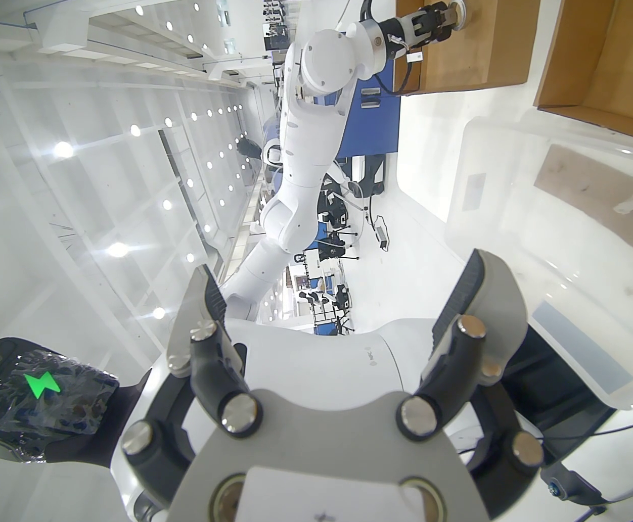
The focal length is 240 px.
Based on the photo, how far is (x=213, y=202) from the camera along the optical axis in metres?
5.985

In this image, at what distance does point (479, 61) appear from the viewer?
1.189 ft

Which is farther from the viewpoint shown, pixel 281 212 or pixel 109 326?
pixel 109 326

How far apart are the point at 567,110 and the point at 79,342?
4395 millimetres

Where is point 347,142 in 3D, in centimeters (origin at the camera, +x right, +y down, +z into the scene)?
(17.9, -64.7, 128.2)

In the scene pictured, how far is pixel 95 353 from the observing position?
3.162 metres

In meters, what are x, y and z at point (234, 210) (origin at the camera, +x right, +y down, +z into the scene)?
(-2.117, -1.370, 6.464)

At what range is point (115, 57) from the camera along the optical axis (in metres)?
3.055

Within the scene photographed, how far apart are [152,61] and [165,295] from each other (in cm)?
404.6

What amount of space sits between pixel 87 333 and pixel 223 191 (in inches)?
165.47

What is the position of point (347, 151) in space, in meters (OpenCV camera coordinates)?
(0.184, -0.608, 1.302)

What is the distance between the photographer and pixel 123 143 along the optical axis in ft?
12.089

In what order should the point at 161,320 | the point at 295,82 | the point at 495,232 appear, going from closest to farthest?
the point at 295,82, the point at 495,232, the point at 161,320

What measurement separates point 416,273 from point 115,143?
15.234 ft

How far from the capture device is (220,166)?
20.027 ft

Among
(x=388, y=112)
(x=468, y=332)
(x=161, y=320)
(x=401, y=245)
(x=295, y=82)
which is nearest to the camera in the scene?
(x=468, y=332)

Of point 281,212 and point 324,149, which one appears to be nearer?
point 324,149

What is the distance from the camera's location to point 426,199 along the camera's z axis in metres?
0.594

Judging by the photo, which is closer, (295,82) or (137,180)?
(295,82)

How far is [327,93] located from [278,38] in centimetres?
608.4

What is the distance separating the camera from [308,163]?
425mm

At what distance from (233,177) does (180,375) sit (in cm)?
696.6

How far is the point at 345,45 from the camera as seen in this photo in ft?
1.047
